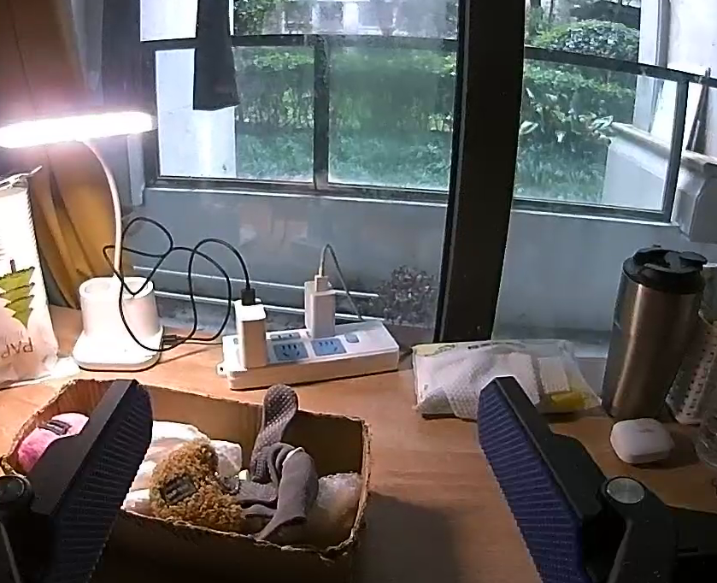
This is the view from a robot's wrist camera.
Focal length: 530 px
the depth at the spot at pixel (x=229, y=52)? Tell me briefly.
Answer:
24.1 inches from the camera.
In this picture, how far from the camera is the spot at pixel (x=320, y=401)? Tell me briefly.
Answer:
Close to 20.8 inches.
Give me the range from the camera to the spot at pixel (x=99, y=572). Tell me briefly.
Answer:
Depth: 12.1 inches.
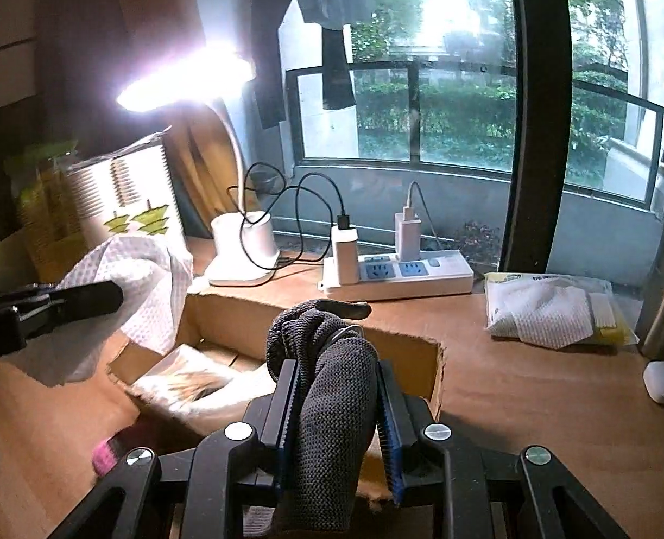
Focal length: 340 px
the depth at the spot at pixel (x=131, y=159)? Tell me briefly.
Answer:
13.6 inches from the camera.
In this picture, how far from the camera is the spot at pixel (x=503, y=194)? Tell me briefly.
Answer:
Close to 19.0 inches.
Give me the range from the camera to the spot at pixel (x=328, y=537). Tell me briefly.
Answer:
Depth: 6.8 inches.
